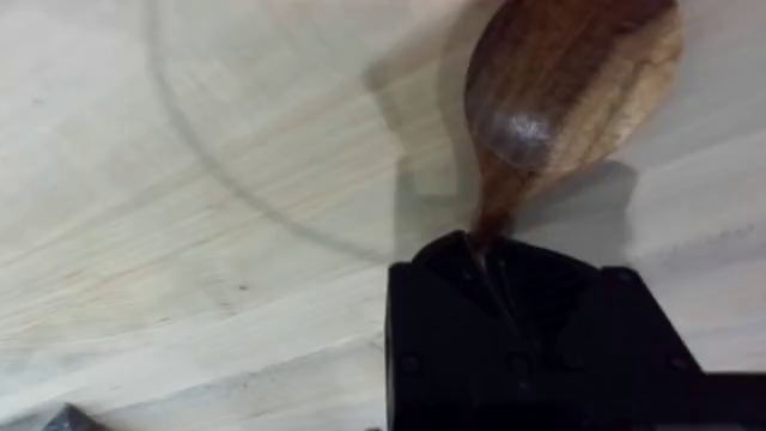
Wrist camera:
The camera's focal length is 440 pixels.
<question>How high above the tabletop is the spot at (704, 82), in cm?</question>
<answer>Around 0 cm.</answer>
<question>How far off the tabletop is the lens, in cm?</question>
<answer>Around 19 cm.</answer>
